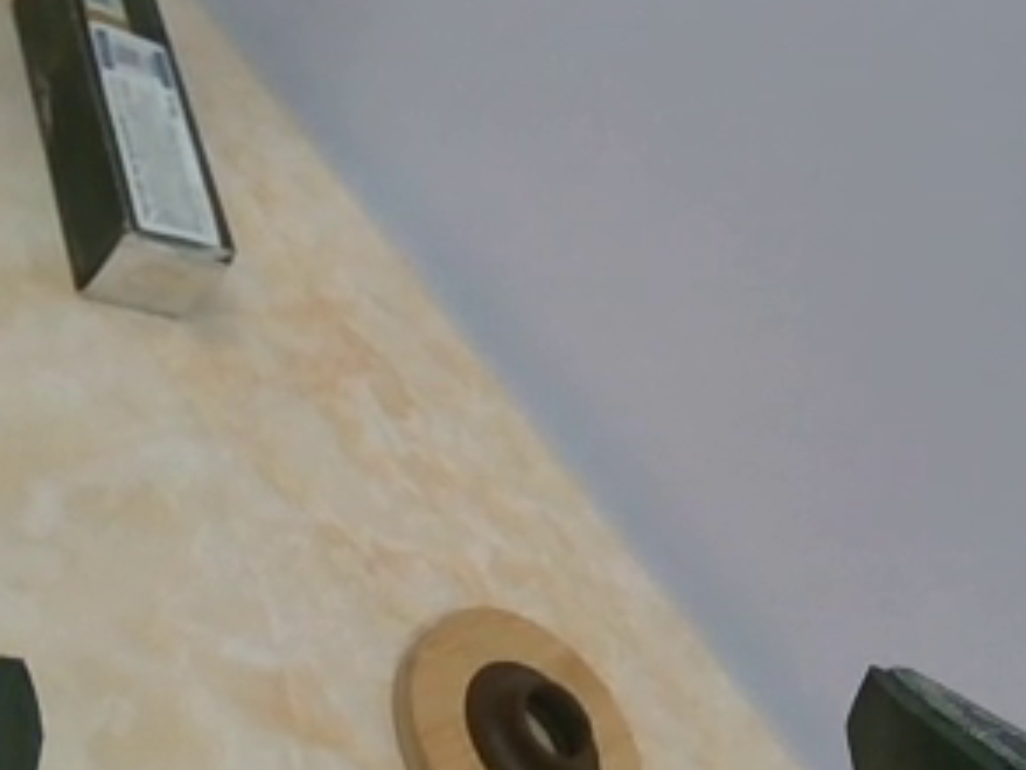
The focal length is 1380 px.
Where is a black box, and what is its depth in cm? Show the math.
Position in the image: (134, 183)
Opposite edges: (43, 141), (186, 105)
Size in the image = sqrt((186 - 43)^2 + (141 - 105)^2) = 147 px
Physical size: about 6.1 cm
Distance = focal length * physical size / size in the image = 1380 * 6.1 / 147 = 57.3 cm
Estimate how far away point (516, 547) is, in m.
0.636
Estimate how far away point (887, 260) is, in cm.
60.9
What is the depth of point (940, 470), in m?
0.624
